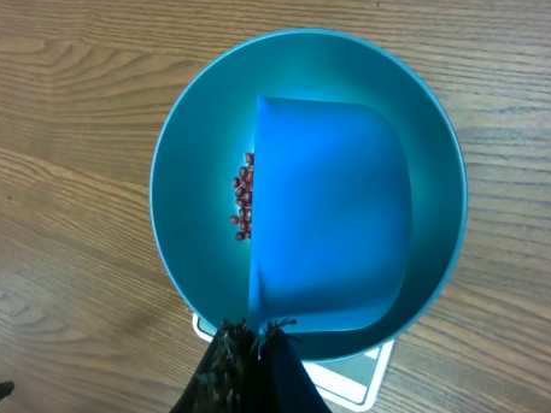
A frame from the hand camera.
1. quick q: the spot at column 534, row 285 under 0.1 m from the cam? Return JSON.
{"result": false}
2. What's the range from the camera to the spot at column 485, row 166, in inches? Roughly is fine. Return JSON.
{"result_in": 10}
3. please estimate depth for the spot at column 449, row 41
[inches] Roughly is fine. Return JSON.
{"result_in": 10}
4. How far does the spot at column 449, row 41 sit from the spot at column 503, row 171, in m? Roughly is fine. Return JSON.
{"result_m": 0.09}
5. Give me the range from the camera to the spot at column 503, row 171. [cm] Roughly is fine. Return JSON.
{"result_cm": 25}
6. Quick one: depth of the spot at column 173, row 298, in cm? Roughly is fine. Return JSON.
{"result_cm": 35}
